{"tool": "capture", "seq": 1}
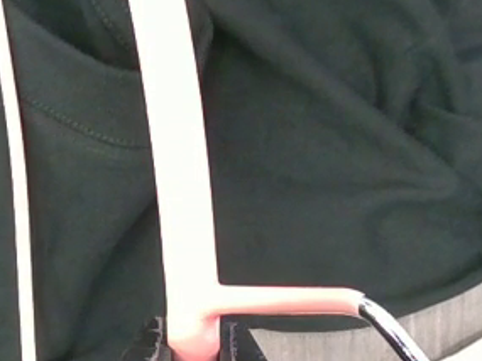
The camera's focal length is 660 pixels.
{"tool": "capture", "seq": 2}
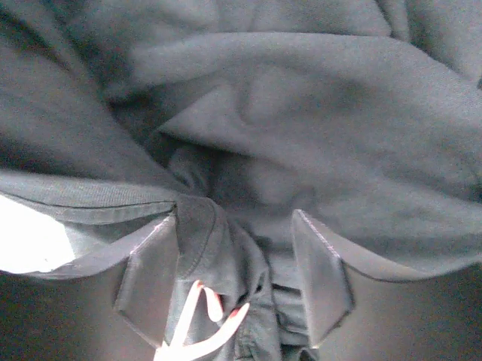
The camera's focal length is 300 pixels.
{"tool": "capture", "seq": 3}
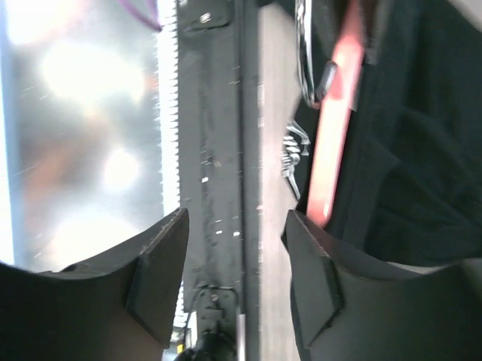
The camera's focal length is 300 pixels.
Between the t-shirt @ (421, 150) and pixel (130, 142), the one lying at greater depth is pixel (130, 142).
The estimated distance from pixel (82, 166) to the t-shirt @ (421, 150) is 538 millimeters.
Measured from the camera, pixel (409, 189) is 382 millimeters away.
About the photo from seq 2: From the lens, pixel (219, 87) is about 164 millimeters away.
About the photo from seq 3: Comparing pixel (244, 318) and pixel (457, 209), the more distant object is pixel (244, 318).
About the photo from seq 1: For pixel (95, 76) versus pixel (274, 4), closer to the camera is pixel (95, 76).
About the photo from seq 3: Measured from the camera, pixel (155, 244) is 96 millimeters away.
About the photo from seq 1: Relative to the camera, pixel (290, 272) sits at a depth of 263 millimeters.
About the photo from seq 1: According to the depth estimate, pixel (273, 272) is 261 millimeters from the camera.
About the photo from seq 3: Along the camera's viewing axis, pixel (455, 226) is 366 millimeters out.
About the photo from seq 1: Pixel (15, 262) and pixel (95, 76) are 70 millimeters apart.
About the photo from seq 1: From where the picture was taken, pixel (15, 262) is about 224 millimeters away.
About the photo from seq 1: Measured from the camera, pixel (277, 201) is 259 millimeters away.
